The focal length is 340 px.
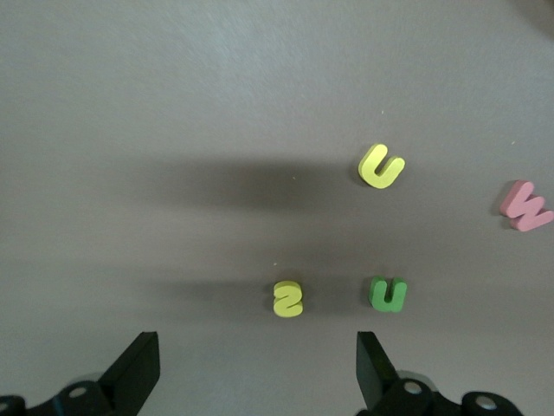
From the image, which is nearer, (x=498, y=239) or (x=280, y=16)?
(x=280, y=16)

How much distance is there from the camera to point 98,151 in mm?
201

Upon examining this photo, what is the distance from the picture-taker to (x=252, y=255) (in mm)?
226

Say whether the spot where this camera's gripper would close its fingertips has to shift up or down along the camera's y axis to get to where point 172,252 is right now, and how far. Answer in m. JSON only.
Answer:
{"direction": "up", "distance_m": 0.035}

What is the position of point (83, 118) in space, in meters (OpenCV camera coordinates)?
(-0.115, -0.055, 0.195)

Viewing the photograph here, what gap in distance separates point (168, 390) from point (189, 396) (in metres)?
0.02

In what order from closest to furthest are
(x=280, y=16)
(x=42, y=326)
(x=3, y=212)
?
(x=280, y=16) < (x=3, y=212) < (x=42, y=326)

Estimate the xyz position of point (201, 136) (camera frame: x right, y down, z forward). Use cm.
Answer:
(-4.7, -4.5, 20.2)

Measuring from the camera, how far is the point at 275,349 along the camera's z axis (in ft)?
0.81

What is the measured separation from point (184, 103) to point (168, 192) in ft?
0.18

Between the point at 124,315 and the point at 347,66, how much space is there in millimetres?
219

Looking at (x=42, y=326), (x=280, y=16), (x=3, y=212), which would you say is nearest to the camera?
(x=280, y=16)

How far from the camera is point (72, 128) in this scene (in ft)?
0.65

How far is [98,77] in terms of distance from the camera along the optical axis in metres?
0.19

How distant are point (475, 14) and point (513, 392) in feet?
0.94

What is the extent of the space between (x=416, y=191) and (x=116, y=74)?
0.646 feet

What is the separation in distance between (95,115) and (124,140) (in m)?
0.02

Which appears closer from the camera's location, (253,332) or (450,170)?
(450,170)

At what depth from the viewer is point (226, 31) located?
0.19 metres

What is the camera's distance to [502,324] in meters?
0.25

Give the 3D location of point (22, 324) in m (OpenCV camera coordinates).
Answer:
(-0.178, 0.078, 0.230)

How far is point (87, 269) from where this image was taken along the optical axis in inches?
8.73

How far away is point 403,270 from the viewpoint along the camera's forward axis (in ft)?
0.77

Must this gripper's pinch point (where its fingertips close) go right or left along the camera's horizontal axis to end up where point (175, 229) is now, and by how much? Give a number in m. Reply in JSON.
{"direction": "left", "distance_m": 0.057}

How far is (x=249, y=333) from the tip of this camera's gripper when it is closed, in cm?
8.3

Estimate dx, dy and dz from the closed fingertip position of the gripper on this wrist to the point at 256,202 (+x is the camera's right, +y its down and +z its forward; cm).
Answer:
(-0.4, -6.8, 5.1)
